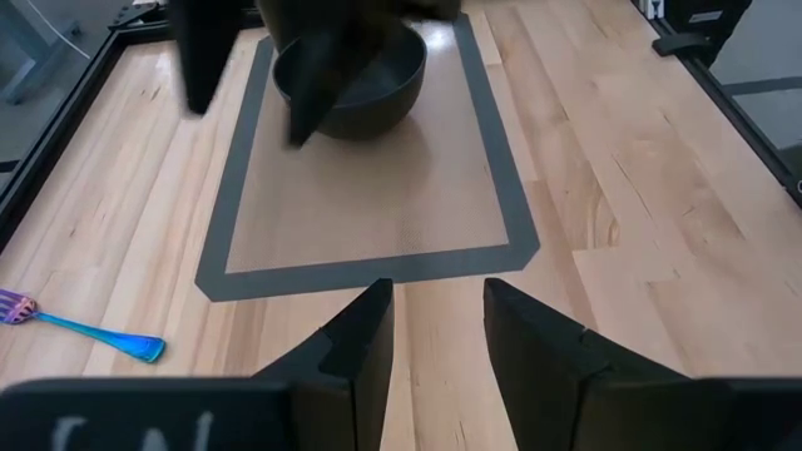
the bowl at pixel [352, 80] lateral offset from jaws: left: 3.7 cm
Image up/down needed from the gripper's centerline for the bowl at pixel [352, 80]: up
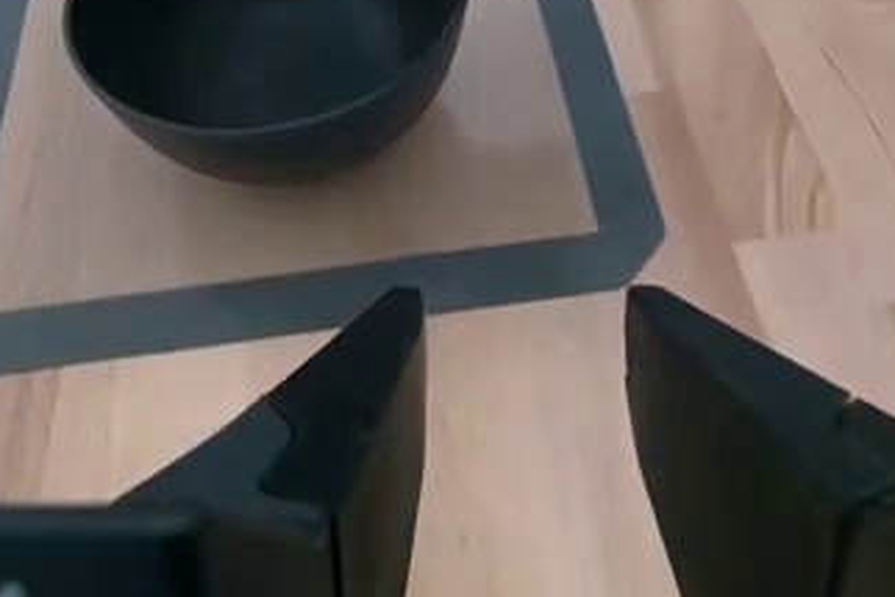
the black bowl at pixel [259, 1] lateral offset from jaws: left: 9.1 cm
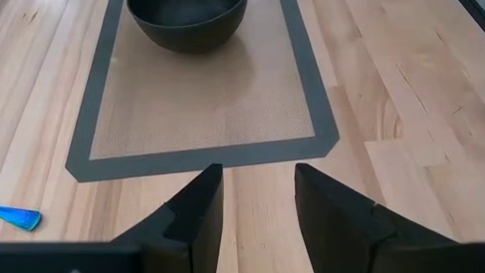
the bowl at pixel [189, 0] lateral offset from jaws: left: 7.1 cm
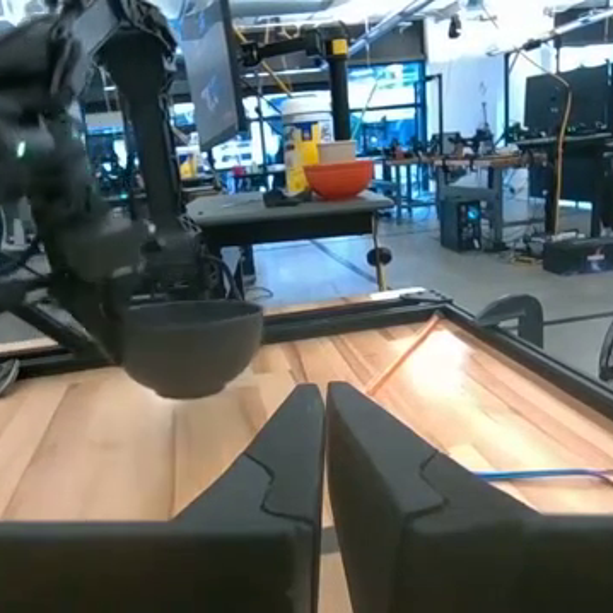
the bowl at pixel [186, 342] lateral offset from jaws: left: 8.3 cm
